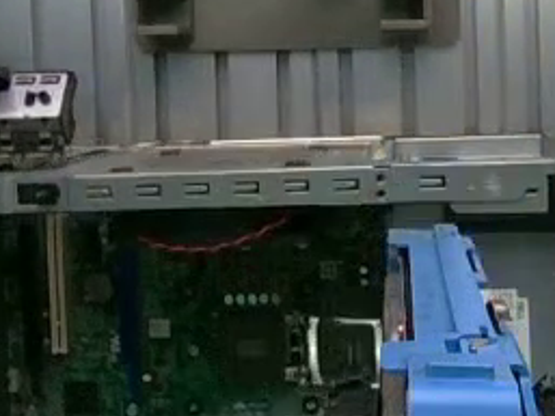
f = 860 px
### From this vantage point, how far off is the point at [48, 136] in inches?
17.3 in

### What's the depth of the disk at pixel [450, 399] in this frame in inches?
5.1 in

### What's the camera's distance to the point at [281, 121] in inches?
21.6 in

